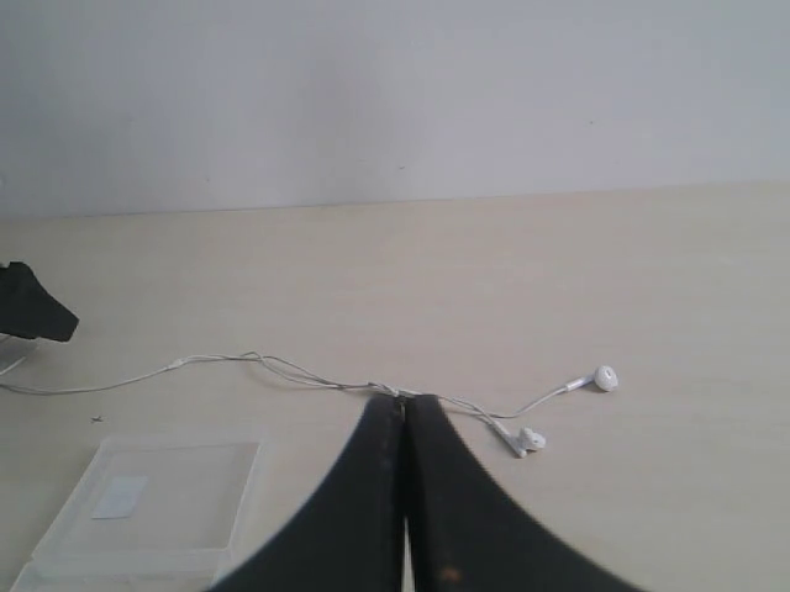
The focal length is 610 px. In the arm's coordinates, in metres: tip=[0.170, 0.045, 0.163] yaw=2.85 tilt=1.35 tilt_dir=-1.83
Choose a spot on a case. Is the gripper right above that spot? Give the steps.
Case: at (161, 500)
Going straight down, the gripper lands: below the image
Error right in the image ≈ -0.161 m
Error up in the image ≈ 0.153 m
Image right, in the arm's axes = (cos(yaw), sin(yaw)) = (cos(2.85), sin(2.85)) = (-0.958, 0.287)
Image up, in the arm's axes = (-sin(yaw), cos(yaw)) = (-0.287, -0.958)
Move = error right × image right + error up × image up = -0.161 × (-0.958, 0.287) + 0.153 × (-0.287, -0.958) = (0.110, -0.193) m
Goal = tip + move = (0.170, 0.045) + (0.110, -0.193) = (0.280, -0.148) m
Distance to move = √(0.110² + (-0.193)²) = 0.222 m
Lined up (within 0.02 m)? 0.222 ≥ 0.02, so no
